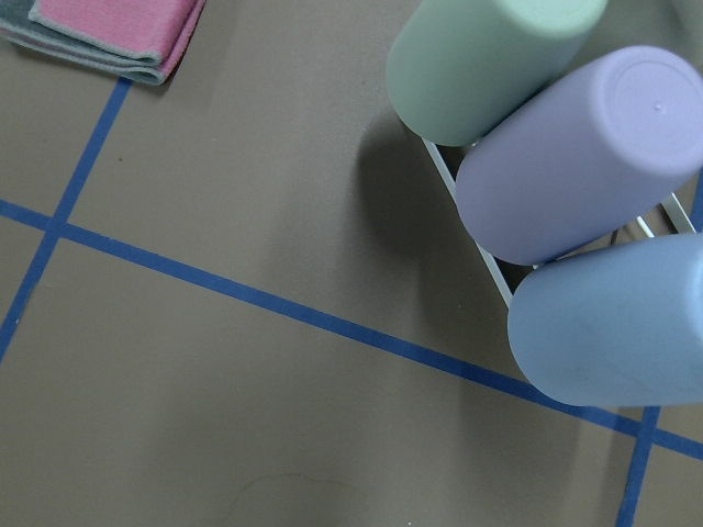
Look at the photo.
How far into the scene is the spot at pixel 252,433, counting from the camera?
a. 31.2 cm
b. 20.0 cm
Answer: a
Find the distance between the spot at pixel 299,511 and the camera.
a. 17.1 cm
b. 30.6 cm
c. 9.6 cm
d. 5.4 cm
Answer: b
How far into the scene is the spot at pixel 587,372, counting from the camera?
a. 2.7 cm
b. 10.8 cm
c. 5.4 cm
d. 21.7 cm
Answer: d
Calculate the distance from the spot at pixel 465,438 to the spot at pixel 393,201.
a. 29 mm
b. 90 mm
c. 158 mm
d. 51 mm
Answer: c
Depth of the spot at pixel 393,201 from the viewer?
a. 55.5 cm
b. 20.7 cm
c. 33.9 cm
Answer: c
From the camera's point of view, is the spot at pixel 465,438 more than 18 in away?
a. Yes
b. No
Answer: b
